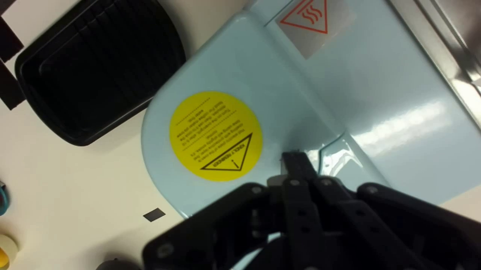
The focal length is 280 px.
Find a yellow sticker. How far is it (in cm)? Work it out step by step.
Pixel: (216, 134)
Edge pixels: (170, 136), (261, 136)
Span in pixels = 261 - 170 = 91 px
Actual span ≈ 6.4 cm
Depth = focal length · actual span / span in pixels = 280 · 6.4 / 91 = 19.7 cm
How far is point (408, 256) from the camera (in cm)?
7.5
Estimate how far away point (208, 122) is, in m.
0.183
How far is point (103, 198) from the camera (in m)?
0.490
